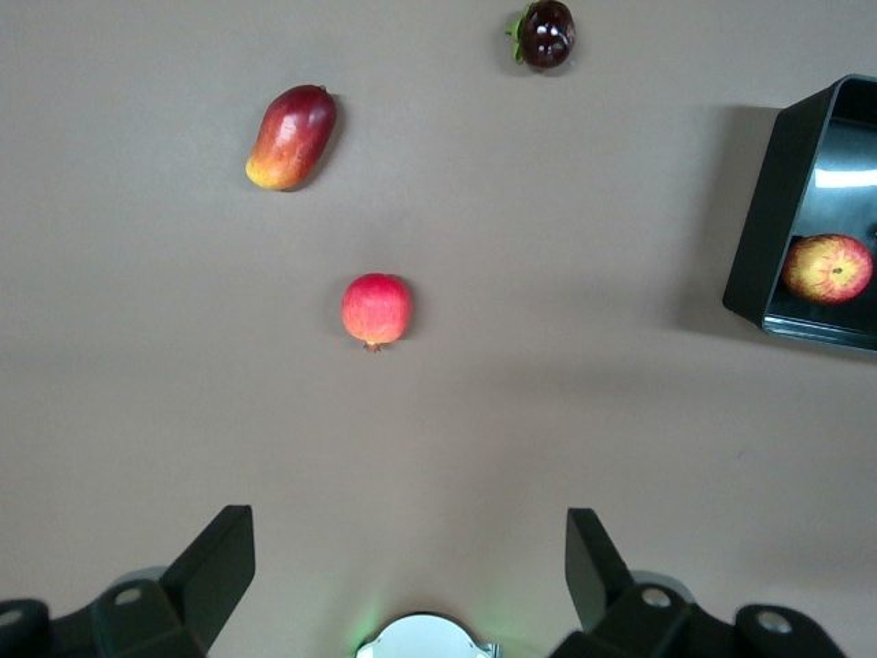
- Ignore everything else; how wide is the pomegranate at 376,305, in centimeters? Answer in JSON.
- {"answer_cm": 7.7}
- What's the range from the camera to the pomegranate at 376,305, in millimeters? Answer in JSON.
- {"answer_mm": 561}
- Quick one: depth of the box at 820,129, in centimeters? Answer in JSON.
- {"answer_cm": 48.1}
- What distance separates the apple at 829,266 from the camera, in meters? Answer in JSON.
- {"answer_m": 0.539}
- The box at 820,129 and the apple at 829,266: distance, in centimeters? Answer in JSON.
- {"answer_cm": 14.1}
